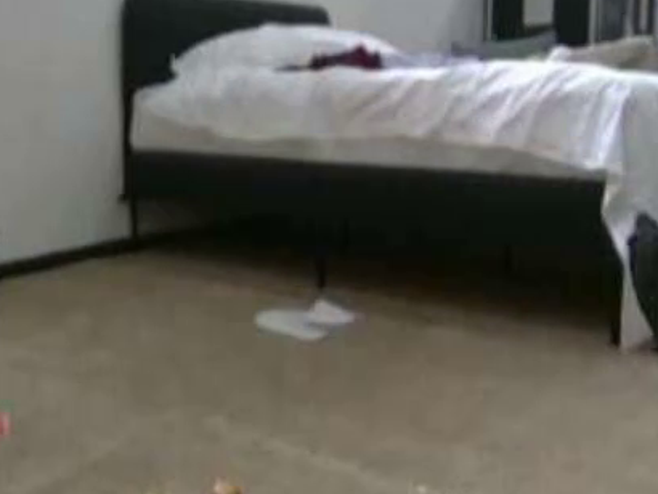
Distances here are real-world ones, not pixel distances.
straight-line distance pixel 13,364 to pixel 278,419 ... 0.74 meters.
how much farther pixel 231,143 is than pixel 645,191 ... 0.79 meters.
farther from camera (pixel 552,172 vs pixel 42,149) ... Pixel 42,149.
